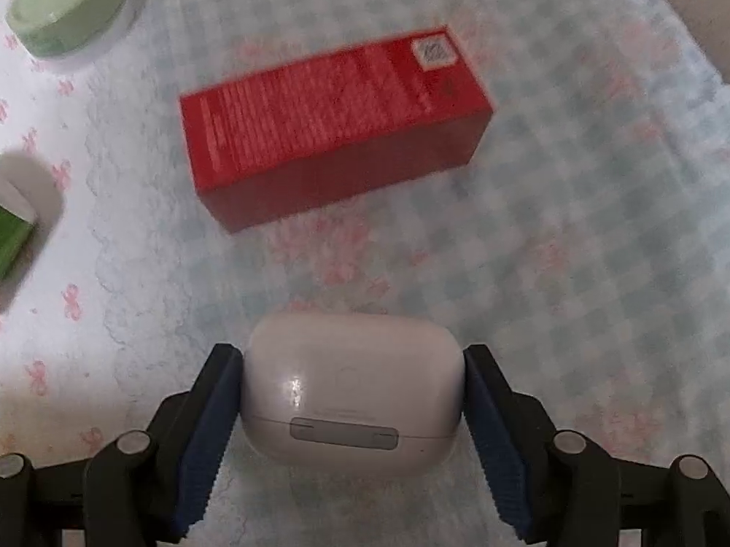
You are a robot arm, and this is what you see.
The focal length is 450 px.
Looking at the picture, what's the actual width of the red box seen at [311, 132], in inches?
2.1 inches
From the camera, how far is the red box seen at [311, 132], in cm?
14.1 centimeters
